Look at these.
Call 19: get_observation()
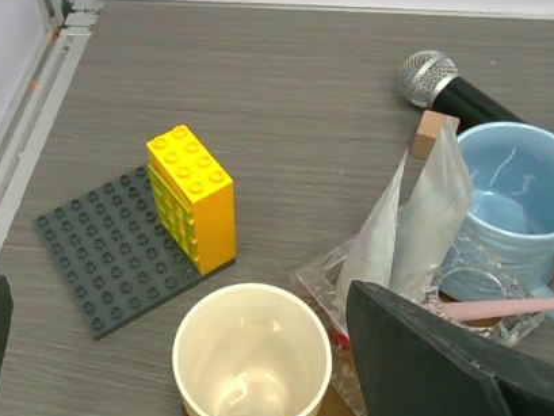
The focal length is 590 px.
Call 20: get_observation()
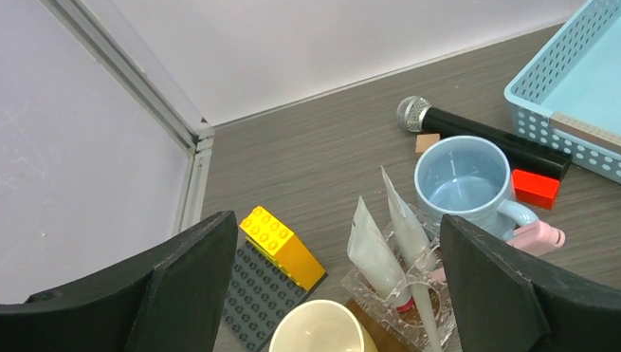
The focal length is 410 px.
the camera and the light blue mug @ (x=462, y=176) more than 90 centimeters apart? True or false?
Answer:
False.
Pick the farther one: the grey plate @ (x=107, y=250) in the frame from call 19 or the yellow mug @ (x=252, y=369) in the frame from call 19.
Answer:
The grey plate.
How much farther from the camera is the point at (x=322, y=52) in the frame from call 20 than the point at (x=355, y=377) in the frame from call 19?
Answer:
28.3 centimeters.
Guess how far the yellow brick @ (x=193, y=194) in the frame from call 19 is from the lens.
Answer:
About 38.3 centimeters.
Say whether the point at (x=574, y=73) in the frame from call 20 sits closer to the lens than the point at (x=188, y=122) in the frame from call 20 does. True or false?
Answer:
True.
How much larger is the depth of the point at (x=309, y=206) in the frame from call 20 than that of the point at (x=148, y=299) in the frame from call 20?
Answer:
About 48.8 centimeters.
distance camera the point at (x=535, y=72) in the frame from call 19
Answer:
About 61.1 centimeters.
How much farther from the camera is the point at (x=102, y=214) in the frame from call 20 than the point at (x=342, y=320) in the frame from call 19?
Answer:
25.0 centimeters.
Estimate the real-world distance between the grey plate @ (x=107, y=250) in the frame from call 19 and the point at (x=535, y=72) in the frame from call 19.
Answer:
About 44.3 centimeters.
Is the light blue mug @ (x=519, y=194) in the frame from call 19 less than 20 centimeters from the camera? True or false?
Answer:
False.
